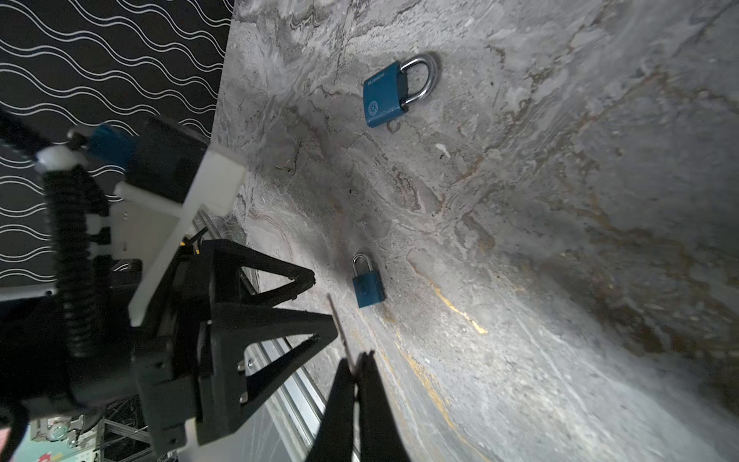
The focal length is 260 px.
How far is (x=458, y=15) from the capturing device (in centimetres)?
17.7

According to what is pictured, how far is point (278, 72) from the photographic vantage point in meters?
0.35

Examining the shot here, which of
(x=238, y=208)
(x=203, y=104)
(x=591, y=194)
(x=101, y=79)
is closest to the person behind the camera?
(x=591, y=194)

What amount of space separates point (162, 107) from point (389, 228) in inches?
22.36

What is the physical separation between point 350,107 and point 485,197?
15.2 cm

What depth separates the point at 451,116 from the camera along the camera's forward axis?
177mm

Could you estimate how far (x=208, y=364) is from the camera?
127 millimetres

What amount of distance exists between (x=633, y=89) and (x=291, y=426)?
0.37 m

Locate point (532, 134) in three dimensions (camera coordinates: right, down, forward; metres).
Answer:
(0.098, -0.047, 0.144)

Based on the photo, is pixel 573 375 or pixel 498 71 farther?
pixel 498 71

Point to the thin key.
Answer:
(338,323)

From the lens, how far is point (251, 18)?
421mm

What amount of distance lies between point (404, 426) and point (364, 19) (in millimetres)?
324

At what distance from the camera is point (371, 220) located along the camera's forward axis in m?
0.22

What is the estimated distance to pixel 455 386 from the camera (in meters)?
0.17

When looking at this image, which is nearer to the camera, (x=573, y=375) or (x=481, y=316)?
(x=573, y=375)

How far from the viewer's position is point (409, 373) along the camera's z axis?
7.51 inches

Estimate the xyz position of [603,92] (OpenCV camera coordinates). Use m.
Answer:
(0.119, -0.059, 0.124)
